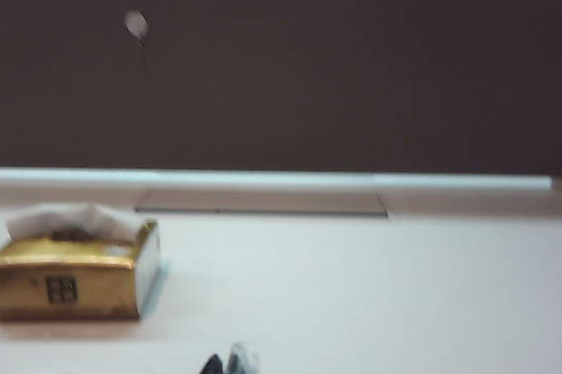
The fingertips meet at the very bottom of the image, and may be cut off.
Operator: The tissue box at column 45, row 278: how far in front of the fingers, along the direction the hand points?
[1] 106.4 cm [2] 50.3 cm [3] 23.7 cm
Robot: [3]
Operator: Exercise: find the lateral displacement from the fingertips to the tissue box.
[1] 19.8 cm to the right [2] 19.8 cm to the left
Robot: [2]
